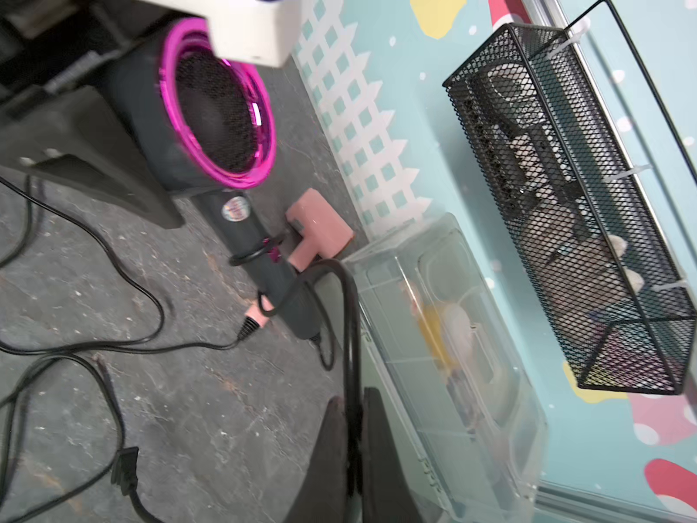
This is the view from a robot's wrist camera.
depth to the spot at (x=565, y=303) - 31.8 cm.
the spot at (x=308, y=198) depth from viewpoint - 49.6 cm.
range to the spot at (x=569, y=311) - 31.9 cm.
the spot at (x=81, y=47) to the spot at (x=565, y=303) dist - 42.1 cm.
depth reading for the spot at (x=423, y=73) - 51.5 cm.
